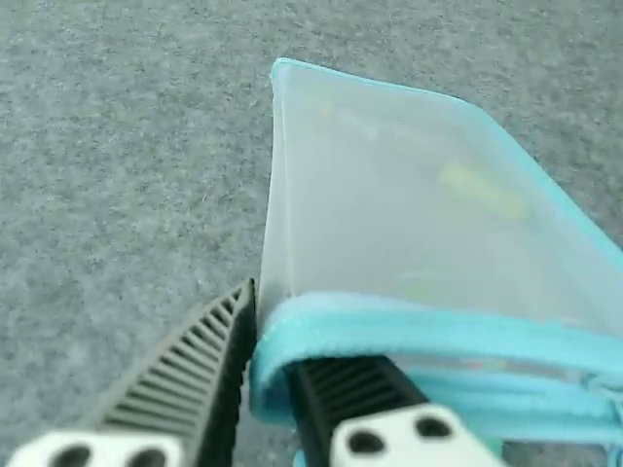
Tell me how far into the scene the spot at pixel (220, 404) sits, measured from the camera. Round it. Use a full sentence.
In this image, the depth of the spot at pixel (220, 404) is roughly 9 cm.

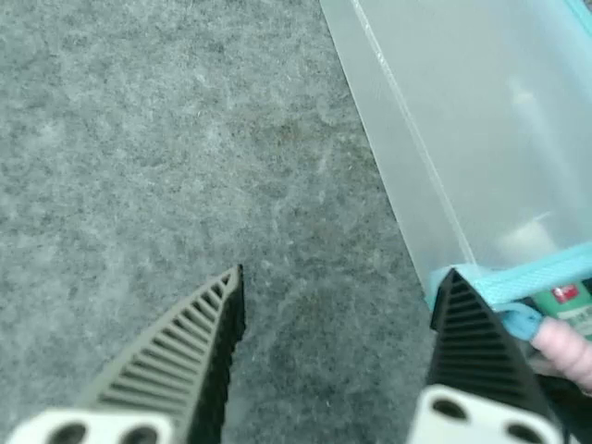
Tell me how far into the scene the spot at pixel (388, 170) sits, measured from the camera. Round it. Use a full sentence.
In this image, the depth of the spot at pixel (388, 170) is roughly 18 cm.

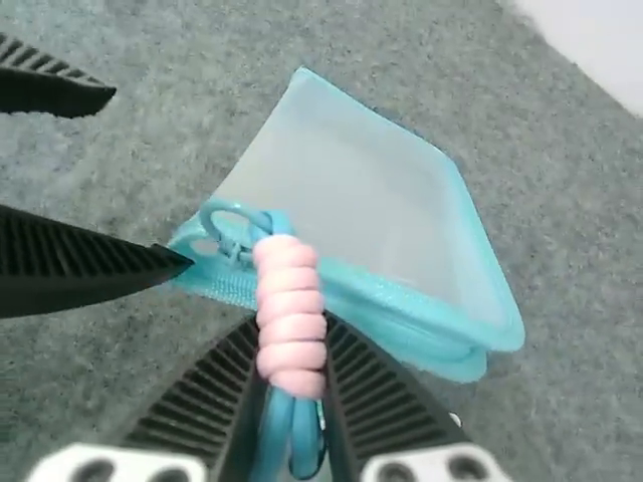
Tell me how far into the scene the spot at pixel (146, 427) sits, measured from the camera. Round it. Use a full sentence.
In this image, the depth of the spot at pixel (146, 427) is roughly 8 cm.

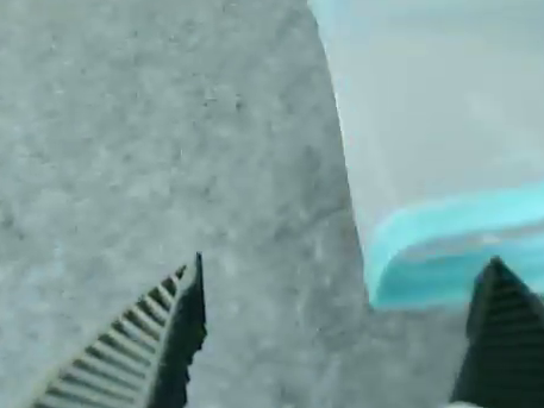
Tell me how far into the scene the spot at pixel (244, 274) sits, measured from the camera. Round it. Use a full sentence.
In this image, the depth of the spot at pixel (244, 274) is roughly 27 cm.

